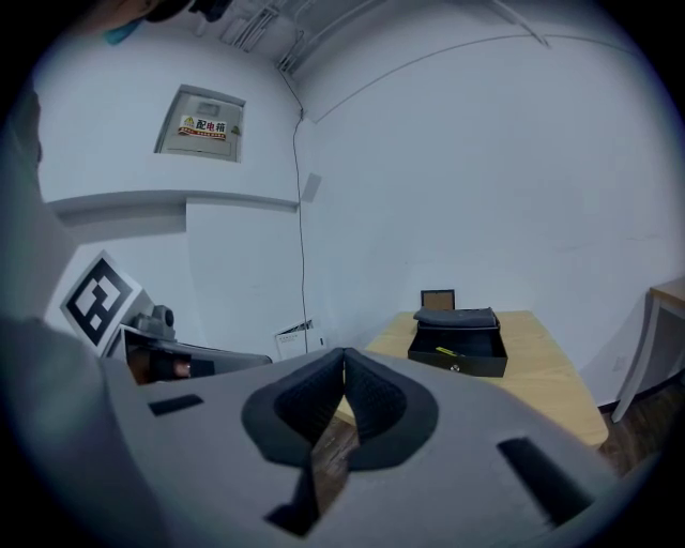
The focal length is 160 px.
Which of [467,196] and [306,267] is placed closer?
[467,196]

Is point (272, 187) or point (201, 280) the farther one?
point (272, 187)

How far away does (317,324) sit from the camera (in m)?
1.101

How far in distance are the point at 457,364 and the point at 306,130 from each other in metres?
1.501

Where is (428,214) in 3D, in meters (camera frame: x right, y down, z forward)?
(0.384, -0.251, 0.661)

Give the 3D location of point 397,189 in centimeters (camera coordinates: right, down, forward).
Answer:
(26.7, -39.7, 73.2)

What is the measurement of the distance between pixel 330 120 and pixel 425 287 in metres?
1.265

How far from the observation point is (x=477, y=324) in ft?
1.202

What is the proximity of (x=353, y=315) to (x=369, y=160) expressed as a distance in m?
0.924

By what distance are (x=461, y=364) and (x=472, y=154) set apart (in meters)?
0.786

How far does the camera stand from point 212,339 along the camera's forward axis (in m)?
0.629

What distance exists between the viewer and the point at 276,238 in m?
0.950

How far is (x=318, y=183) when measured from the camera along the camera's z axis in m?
1.028

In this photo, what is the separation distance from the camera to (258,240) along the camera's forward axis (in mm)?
863

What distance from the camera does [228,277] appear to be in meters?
0.727

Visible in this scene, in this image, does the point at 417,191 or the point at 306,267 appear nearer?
the point at 417,191

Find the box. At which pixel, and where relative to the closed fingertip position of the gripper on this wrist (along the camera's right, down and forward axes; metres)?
[459, 346], offset (0.356, 0.176, 0.292)

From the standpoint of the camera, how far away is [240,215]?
0.787 metres
